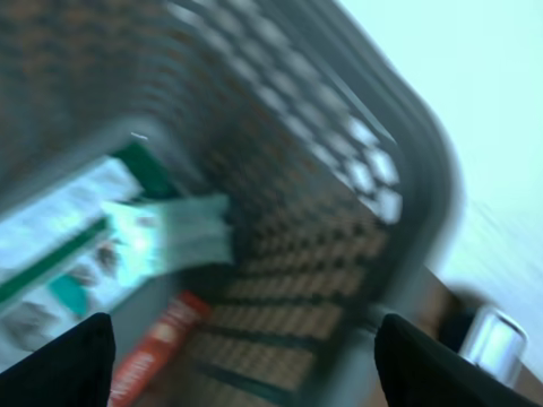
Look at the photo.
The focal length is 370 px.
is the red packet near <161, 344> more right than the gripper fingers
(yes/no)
No.
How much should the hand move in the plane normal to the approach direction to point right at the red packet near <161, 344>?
It's 3.2 in to the left and 8.6 in down in the gripper's frame.
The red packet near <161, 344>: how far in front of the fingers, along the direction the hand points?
7.8 in or so.
